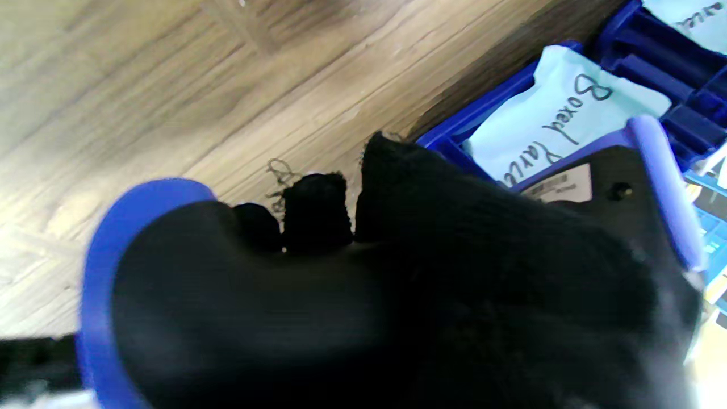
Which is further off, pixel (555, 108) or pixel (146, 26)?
Pixel (555, 108)

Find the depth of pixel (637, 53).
0.289 m

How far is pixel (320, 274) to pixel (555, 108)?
0.238 m

